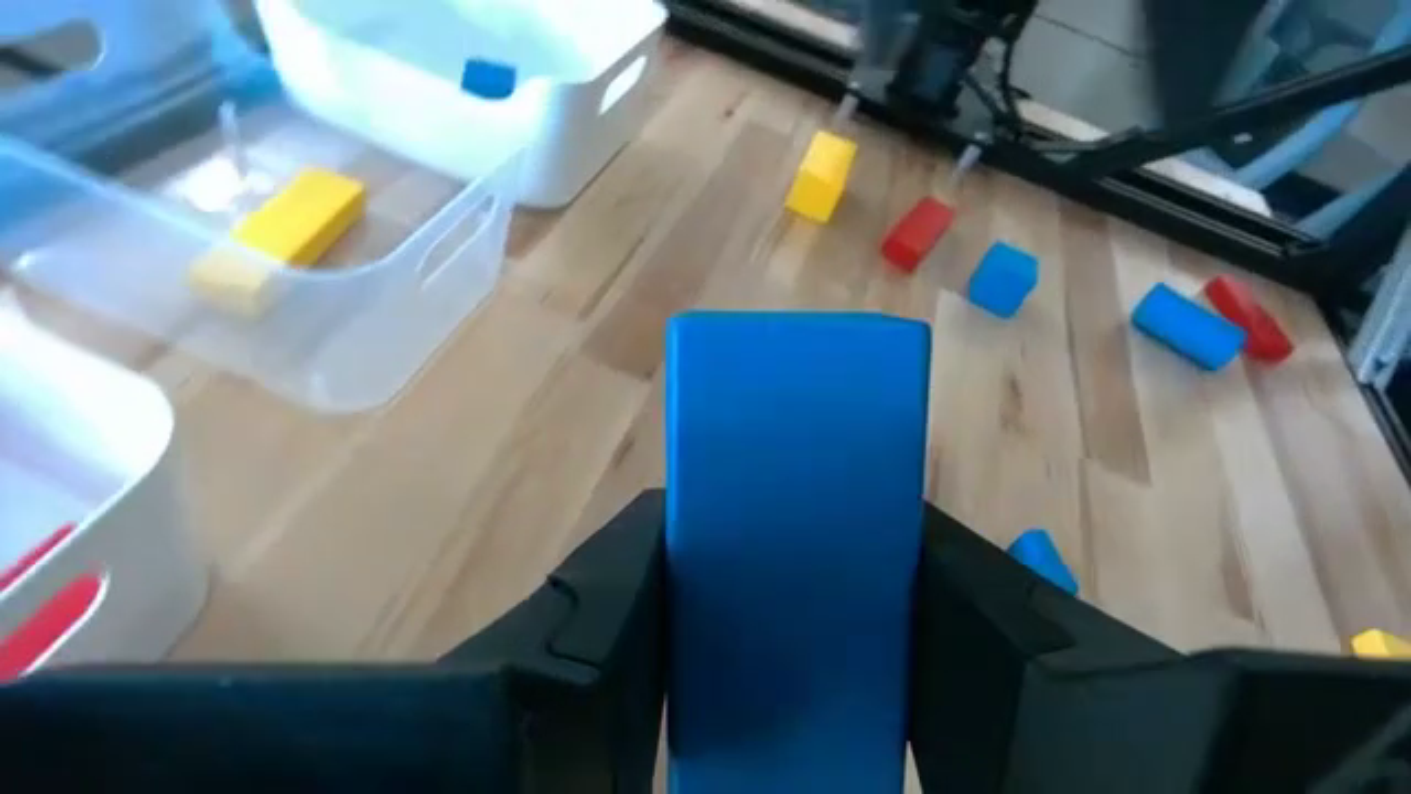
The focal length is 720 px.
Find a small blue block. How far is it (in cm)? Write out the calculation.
Location: (1006, 274)
Edges: (986, 308), (1022, 250)
Apparent size = sqrt((1022 - 986)^2 + (308 - 250)^2) = 68 px
Physical size: about 4.2 cm
Depth = focal length * physical size / apparent size = 720 * 4.2 / 68 = 44.5 cm
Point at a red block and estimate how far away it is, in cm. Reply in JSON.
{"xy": [918, 230], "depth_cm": 46.3}
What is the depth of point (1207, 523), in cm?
37.2
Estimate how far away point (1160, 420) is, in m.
0.421
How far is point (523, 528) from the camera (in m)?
0.275
